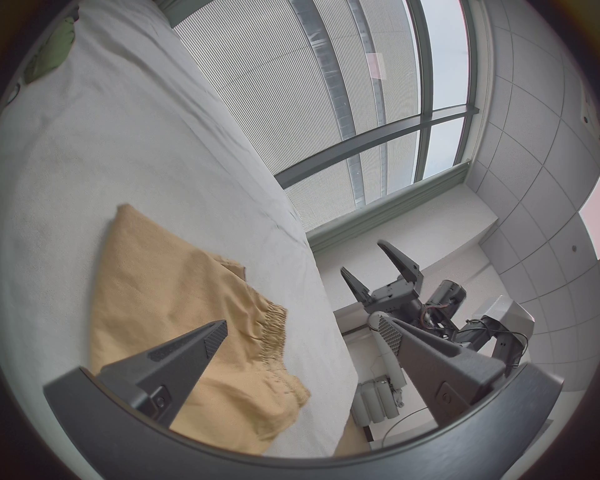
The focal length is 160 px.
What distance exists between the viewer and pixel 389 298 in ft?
0.717

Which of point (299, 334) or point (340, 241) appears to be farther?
point (340, 241)

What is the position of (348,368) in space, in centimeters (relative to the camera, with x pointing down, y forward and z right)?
(66.5, 68.6, 25.3)

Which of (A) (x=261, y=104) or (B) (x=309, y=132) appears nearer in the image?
(A) (x=261, y=104)

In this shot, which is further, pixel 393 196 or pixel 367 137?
pixel 393 196

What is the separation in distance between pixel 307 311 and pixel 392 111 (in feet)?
5.652

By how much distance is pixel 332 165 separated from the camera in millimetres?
1326

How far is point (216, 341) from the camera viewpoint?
76mm

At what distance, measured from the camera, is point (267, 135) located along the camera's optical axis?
1.052 m

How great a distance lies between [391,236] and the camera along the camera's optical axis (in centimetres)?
192.0

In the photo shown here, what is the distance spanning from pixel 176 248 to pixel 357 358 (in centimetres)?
274.9

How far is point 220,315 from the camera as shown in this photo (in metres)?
0.157

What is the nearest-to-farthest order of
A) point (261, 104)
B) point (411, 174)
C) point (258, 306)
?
point (258, 306) → point (261, 104) → point (411, 174)

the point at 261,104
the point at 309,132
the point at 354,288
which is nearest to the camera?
the point at 354,288

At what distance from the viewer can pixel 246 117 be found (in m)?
0.896

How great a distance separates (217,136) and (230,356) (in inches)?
23.02

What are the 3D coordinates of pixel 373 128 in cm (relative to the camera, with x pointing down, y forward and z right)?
(-101.2, 120.7, 66.6)

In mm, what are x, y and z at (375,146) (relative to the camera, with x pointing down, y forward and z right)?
(-821, 1208, 654)

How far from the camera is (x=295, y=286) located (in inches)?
21.52

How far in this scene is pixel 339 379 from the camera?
49.3cm

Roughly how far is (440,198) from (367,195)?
1.286 meters

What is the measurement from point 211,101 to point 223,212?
597mm

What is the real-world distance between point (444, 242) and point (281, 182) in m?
2.085
